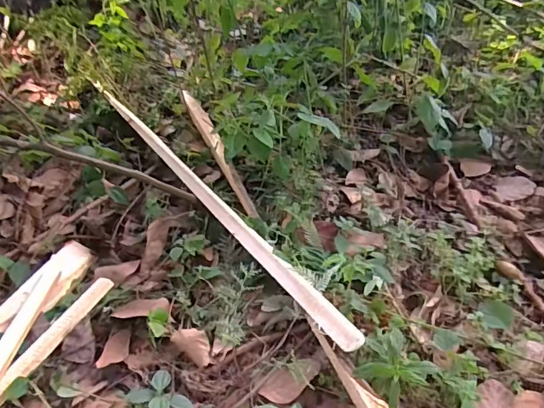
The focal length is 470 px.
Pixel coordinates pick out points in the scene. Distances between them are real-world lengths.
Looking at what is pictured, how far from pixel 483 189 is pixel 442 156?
127 mm

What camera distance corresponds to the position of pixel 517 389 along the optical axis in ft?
2.194

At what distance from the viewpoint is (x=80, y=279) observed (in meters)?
0.885

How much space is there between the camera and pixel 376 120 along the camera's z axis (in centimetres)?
136.9

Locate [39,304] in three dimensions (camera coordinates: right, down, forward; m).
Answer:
(-0.399, 0.172, 0.799)

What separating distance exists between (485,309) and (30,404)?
736 mm

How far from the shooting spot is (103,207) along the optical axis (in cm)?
104.7

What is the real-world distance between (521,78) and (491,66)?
10.6 cm

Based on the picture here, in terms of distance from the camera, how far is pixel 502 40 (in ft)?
4.592

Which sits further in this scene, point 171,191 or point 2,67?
point 2,67

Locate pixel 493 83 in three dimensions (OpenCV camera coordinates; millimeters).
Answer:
(603, -328, 1268)

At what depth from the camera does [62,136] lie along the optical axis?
1112 millimetres

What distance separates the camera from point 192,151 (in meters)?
1.103

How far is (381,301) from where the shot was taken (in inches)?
29.29

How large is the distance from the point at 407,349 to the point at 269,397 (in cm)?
22.3

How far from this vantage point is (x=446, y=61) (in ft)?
4.263

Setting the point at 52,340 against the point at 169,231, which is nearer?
the point at 52,340

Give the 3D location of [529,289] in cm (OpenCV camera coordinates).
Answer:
(45.8, 15.2, 82.8)

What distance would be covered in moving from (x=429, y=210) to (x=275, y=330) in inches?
18.55

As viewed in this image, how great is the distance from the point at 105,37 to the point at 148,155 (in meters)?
0.427

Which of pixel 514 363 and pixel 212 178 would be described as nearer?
pixel 514 363

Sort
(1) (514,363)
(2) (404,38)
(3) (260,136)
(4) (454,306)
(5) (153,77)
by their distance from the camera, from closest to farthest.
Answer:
(1) (514,363)
(4) (454,306)
(3) (260,136)
(2) (404,38)
(5) (153,77)

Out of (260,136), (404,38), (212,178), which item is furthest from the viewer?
(404,38)
